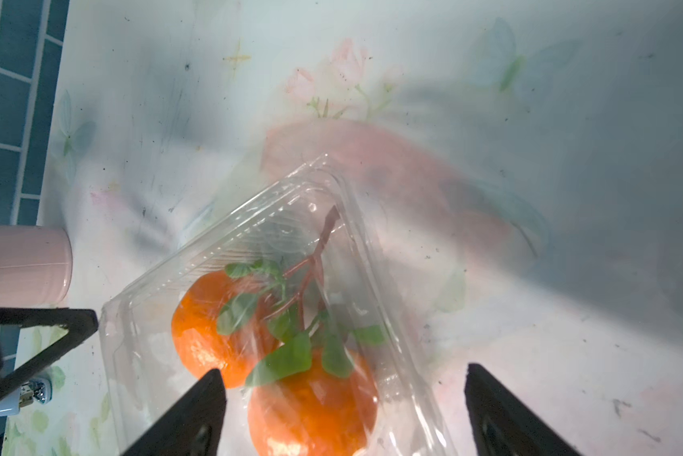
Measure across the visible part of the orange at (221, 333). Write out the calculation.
Actual size ≈ 6.2 cm
Edge pixels: (202, 276), (239, 386)
Size in pixels = sqrt((239 - 202)^2 + (386 - 276)^2) = 116 px
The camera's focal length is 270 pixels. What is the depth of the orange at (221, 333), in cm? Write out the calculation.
Distance from the camera = focal length * actual size / size in pixels = 270 * 6.2 / 116 = 14.4 cm
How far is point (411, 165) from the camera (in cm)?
15.9
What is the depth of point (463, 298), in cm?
14.3
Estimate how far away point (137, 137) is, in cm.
28.4
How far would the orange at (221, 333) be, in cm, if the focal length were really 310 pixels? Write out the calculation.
Distance from the camera = focal length * actual size / size in pixels = 310 * 6.2 / 116 = 16.6 cm
